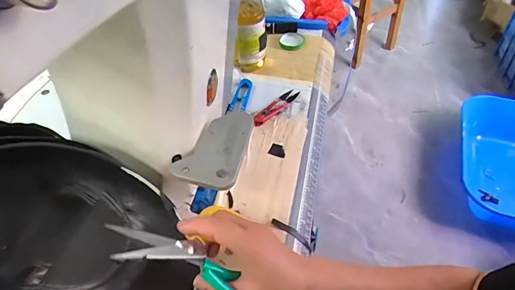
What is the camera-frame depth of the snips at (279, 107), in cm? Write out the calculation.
Opposite edges: (254, 125), (299, 91)
Real span across the view ≈ 9.2 cm
Span in pixels = √((299 - 254)² + (125 - 91)²) = 56 px
Focal length ≈ 360 px
Distance from the camera = focal length × real span / span in pixels = 360 × 9.2 / 56 = 59.1 cm
